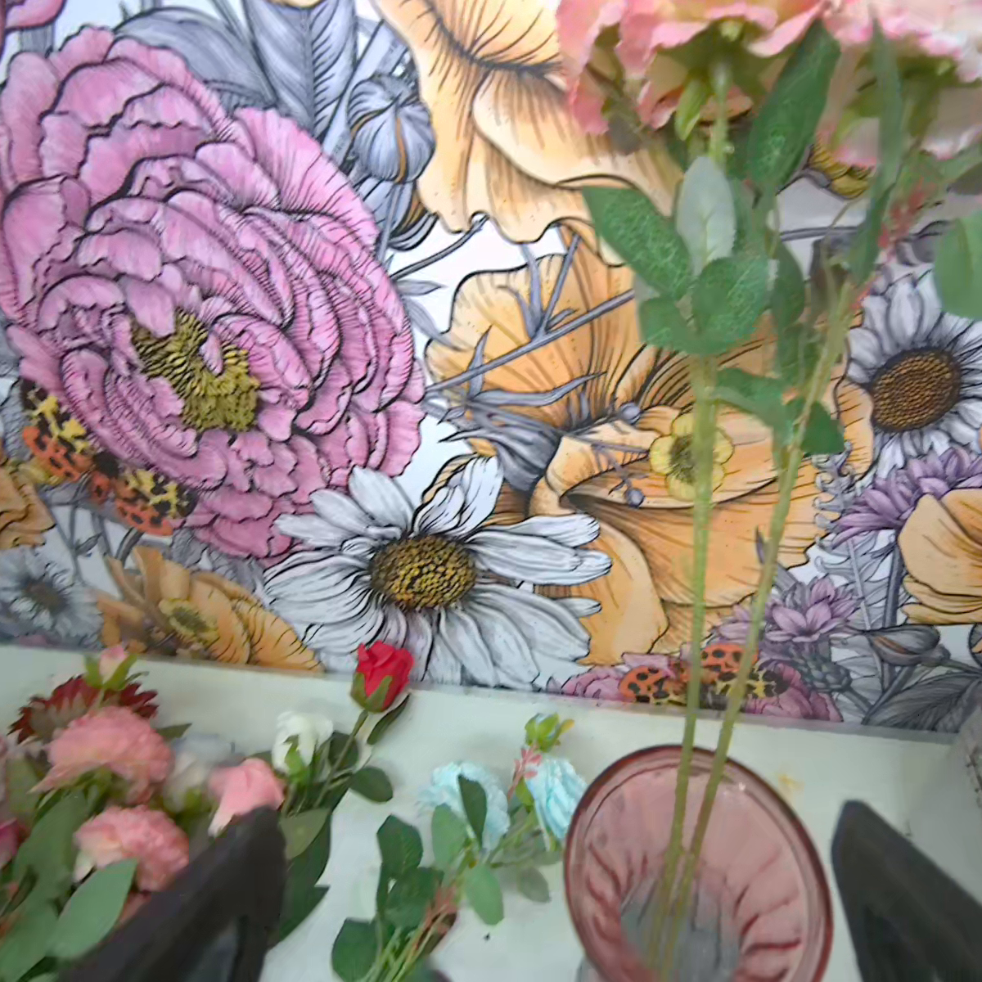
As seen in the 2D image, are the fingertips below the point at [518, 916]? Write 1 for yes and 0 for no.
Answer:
0
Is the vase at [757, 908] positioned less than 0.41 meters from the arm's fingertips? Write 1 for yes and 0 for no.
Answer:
1
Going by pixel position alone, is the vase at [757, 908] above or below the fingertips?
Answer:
below
